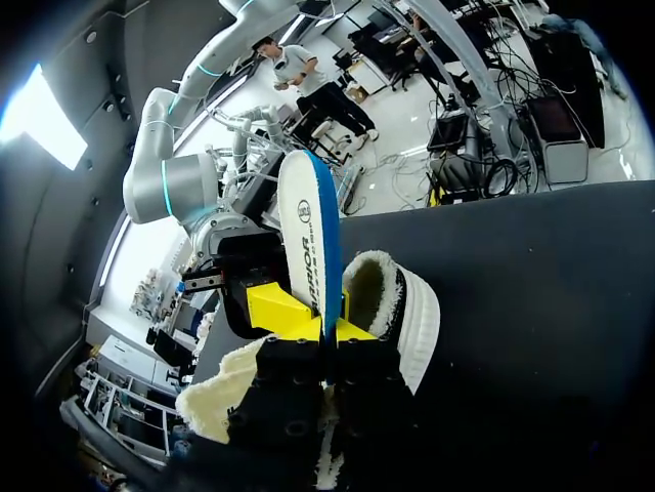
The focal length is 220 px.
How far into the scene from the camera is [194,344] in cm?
273.8

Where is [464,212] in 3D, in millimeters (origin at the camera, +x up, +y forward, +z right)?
(23, 151, 109)

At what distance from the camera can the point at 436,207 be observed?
0.18m

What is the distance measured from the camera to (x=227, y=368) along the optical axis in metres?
0.11

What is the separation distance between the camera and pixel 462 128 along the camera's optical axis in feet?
2.44

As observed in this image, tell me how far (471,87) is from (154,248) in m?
5.46

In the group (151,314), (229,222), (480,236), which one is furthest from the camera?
(151,314)

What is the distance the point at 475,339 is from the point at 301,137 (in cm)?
240.2

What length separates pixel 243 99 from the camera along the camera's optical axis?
163.67 inches

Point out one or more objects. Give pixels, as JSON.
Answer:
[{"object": "small round stamp", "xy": [304, 207]}]

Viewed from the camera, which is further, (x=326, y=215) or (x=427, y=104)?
(x=427, y=104)

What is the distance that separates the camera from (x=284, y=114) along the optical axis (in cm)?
462.8

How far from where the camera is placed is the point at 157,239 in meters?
3.38

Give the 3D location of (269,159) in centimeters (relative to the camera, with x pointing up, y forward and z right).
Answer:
(78.4, 191.3, -57.3)

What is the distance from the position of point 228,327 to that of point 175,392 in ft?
12.01

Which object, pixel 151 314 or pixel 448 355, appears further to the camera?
pixel 151 314

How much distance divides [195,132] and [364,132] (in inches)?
155.12

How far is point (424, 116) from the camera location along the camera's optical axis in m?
1.75
